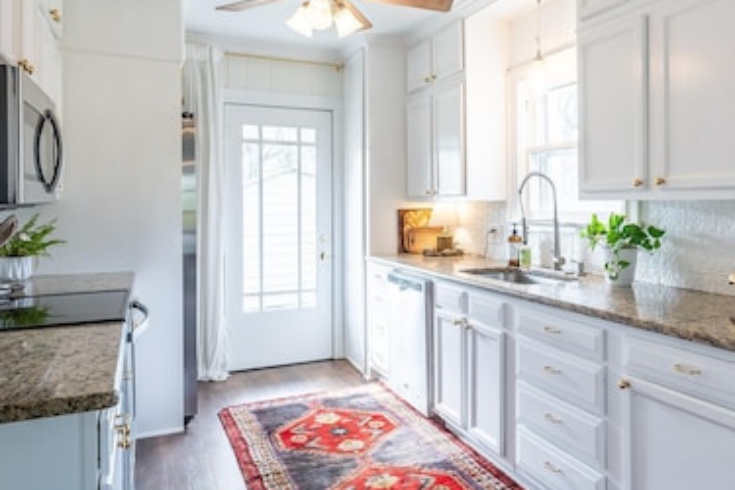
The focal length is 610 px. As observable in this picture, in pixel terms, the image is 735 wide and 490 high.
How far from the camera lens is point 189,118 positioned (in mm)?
3802

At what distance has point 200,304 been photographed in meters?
4.62

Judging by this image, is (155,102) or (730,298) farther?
(155,102)

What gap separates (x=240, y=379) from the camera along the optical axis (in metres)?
4.67

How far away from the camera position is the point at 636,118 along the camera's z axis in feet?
7.21

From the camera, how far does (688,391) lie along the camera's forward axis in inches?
68.0

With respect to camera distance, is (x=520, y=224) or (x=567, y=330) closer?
(x=567, y=330)

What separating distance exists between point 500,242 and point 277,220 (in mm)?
1831

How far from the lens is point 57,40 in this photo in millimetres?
3193

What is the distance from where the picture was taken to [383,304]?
417 cm

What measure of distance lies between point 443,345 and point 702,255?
57.6 inches

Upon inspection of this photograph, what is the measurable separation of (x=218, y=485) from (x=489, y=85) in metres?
2.53

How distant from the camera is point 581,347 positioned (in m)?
2.18

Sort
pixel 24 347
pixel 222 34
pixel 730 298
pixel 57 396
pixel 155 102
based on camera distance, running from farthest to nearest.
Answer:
1. pixel 222 34
2. pixel 155 102
3. pixel 730 298
4. pixel 24 347
5. pixel 57 396

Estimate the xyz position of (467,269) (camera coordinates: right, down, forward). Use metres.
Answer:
(0.58, 0.14, 3.48)

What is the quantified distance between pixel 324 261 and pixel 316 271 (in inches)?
3.8

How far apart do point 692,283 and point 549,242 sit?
1.05 metres

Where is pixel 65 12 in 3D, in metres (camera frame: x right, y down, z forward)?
(-1.52, -1.21, 3.36)

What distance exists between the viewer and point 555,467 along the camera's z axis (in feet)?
7.85

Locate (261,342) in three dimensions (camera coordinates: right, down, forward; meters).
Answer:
(-0.76, 0.71, 4.90)

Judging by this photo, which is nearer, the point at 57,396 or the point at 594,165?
the point at 57,396

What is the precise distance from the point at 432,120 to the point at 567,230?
4.10 feet

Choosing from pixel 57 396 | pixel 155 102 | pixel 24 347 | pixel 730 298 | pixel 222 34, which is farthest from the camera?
pixel 222 34
